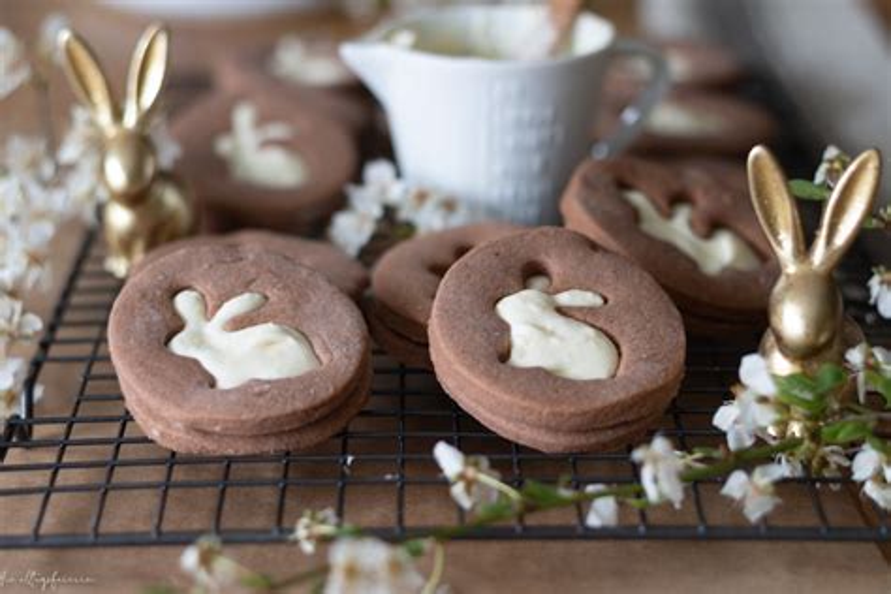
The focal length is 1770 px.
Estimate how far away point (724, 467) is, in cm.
41.3
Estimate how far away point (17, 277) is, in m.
0.477
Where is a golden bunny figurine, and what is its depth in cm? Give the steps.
Location: (130, 151)
Opposite edges: (81, 38), (147, 250)
Span in the image = sqrt((147 - 81)^2 + (250 - 38)^2) = 222 px
True span: about 6.3 cm
Depth = focal length * true span / span in the image = 1770 * 6.3 / 222 = 50.2 cm
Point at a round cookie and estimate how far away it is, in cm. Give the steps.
Location: (217, 290)
Opposite edges: (109, 328), (369, 354)
Span in the image = sqrt((369 - 109)^2 + (354 - 328)^2) = 261 px
True span: about 6.5 cm
Depth = focal length * true span / span in the image = 1770 * 6.5 / 261 = 44.1 cm
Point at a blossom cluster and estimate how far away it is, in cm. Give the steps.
Location: (391, 209)
Opposite edges: (331, 218), (476, 213)
Span in the image = sqrt((476 - 331)^2 + (218 - 213)^2) = 145 px
True span: about 4.4 cm
Depth = focal length * true span / span in the image = 1770 * 4.4 / 145 = 53.7 cm
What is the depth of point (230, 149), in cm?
56.2
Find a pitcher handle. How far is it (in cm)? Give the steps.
Location: (640, 102)
Opposite edges: (613, 155), (653, 47)
Span in the image = sqrt((653 - 613)^2 + (155 - 47)^2) = 115 px
True span: about 3.6 cm
Depth = focal length * true span / span in the image = 1770 * 3.6 / 115 = 55.4 cm
